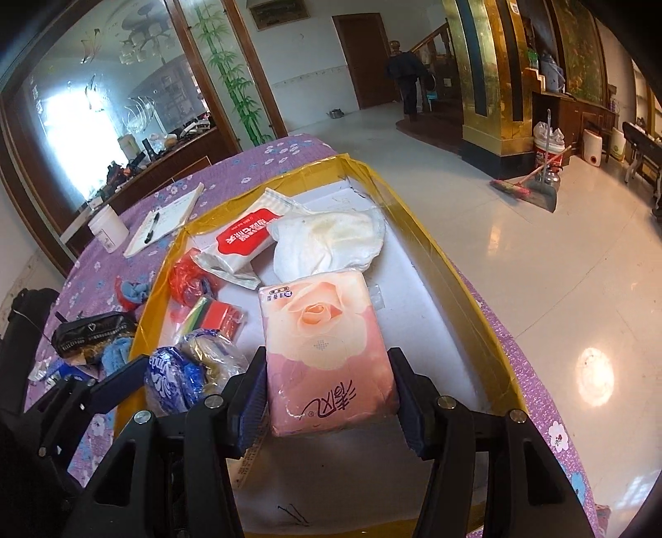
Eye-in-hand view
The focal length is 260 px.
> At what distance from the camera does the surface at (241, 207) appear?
about 28.8 centimetres
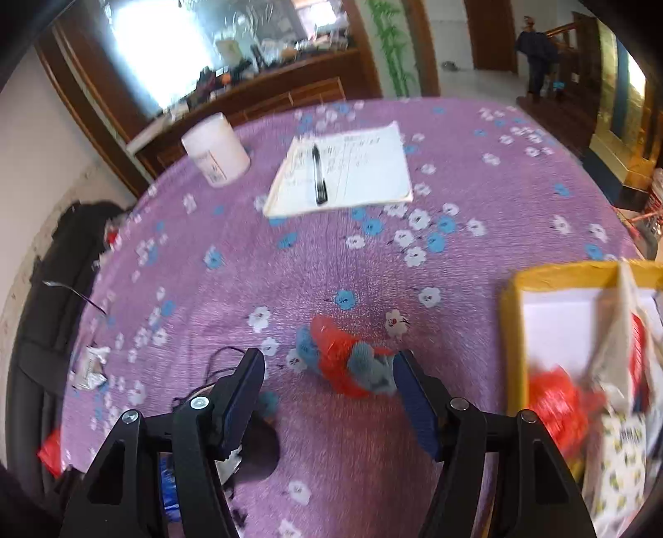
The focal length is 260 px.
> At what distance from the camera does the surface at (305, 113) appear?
about 41.5 centimetres
